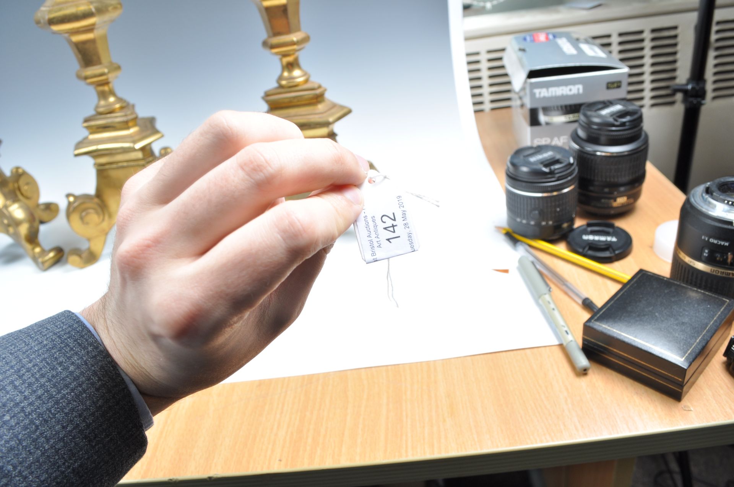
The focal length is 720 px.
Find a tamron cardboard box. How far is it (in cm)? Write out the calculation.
Position in the image: (558, 83)
Opposite edges: (512, 117), (602, 48)
Size in pixels = √((602 - 512)² + (117 - 48)²) = 113 px
Actual size ≈ 11.9 cm
Depth = focal length · actual size / size in pixels = 720 · 11.9 / 113 = 75.8 cm
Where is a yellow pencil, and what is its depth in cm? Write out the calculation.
Position in the image: (569, 256)
Opposite edges: (497, 228), (628, 279)
Size in pixels = √((628 - 497)² + (279 - 228)²) = 141 px
Actual size ≈ 12.4 cm
Depth = focal length · actual size / size in pixels = 720 · 12.4 / 141 = 63.3 cm
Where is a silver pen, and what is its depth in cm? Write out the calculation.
Position in the image: (552, 312)
Opposite edges: (520, 257), (587, 371)
Size in pixels = √((587 - 520)² + (371 - 257)²) = 132 px
Actual size ≈ 10.6 cm
Depth = focal length · actual size / size in pixels = 720 · 10.6 / 132 = 57.8 cm
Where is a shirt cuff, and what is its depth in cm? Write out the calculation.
Position in the image: (131, 385)
Opposite edges: (75, 312), (152, 425)
Size in pixels = √((152 - 75)² + (425 - 312)²) = 137 px
Actual size ≈ 8.4 cm
Depth = focal length · actual size / size in pixels = 720 · 8.4 / 137 = 44.1 cm
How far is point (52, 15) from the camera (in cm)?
64.8
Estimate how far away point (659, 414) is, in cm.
49.4
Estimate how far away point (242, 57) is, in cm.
91.7
